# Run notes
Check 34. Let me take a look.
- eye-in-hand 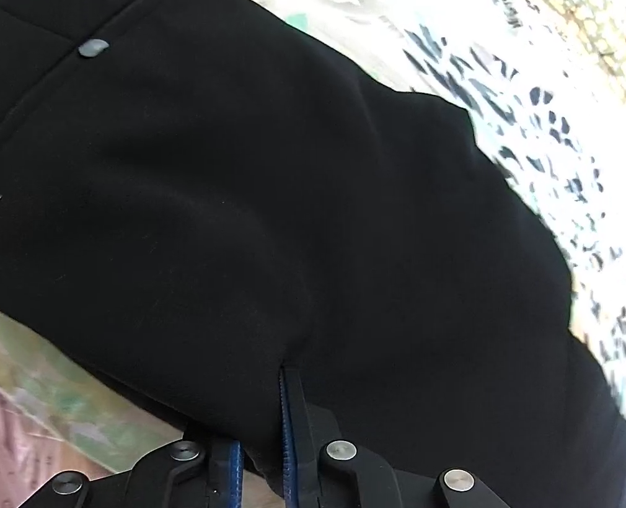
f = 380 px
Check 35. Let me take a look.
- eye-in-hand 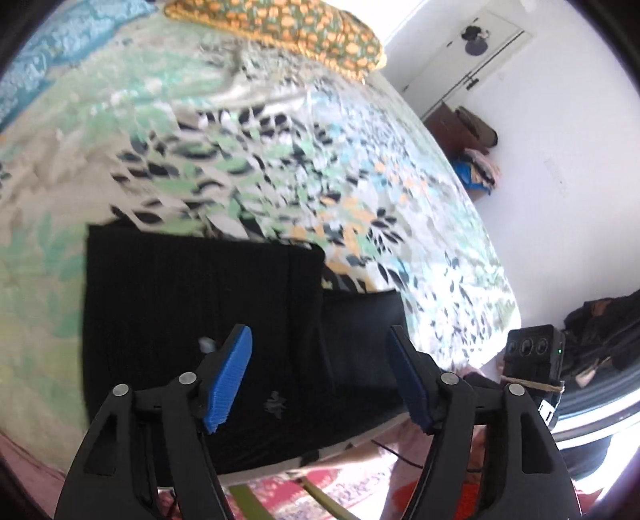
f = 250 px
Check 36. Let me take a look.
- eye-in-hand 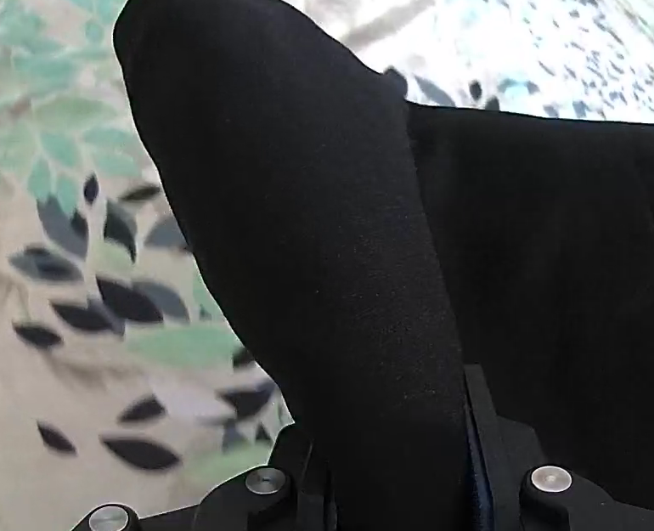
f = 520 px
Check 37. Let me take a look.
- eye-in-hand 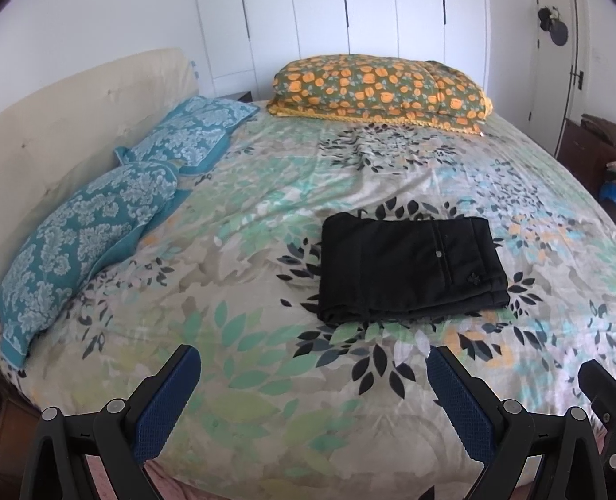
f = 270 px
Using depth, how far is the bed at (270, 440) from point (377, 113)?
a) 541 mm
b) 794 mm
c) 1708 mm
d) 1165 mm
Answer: d)
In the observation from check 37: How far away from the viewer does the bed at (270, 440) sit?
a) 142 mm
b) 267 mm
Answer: b)
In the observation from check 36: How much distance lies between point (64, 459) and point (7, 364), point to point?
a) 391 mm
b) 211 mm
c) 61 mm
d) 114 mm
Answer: c)
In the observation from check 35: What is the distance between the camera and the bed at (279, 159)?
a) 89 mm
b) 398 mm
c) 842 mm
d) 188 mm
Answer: b)
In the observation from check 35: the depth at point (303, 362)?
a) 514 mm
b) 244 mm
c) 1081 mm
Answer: b)
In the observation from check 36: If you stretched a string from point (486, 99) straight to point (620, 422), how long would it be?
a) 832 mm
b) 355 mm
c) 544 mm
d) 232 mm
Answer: b)
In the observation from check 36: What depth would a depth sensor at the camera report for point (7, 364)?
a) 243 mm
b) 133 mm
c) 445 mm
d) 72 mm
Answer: a)
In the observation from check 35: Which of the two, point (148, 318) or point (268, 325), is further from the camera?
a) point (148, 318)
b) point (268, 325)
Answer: b)
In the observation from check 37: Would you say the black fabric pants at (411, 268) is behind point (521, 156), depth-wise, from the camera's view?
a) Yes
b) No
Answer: b)
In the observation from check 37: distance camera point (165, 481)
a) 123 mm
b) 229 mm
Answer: b)
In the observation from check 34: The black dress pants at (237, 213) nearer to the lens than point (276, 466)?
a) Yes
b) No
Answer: b)
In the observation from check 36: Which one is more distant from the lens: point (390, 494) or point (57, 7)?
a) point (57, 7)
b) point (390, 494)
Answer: a)
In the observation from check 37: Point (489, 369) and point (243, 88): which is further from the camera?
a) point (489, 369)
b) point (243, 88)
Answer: b)
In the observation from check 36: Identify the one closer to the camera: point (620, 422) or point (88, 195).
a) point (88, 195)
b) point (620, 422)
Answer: b)
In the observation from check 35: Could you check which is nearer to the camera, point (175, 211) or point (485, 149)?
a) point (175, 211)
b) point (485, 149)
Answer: a)
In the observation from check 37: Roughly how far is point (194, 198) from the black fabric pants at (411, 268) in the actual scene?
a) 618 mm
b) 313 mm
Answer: a)
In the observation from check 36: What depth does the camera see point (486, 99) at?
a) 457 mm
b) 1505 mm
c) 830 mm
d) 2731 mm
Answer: a)
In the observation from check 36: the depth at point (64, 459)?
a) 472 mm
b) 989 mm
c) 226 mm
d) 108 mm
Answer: c)
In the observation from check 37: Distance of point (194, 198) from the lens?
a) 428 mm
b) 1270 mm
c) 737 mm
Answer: c)
